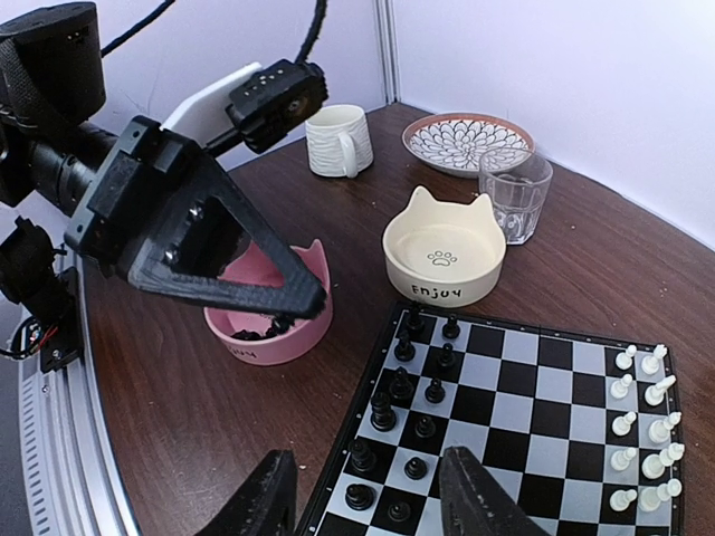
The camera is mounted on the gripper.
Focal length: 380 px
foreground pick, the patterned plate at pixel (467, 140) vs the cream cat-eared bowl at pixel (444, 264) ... cream cat-eared bowl
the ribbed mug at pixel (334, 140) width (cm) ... 9.4
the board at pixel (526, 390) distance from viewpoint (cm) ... 27.5
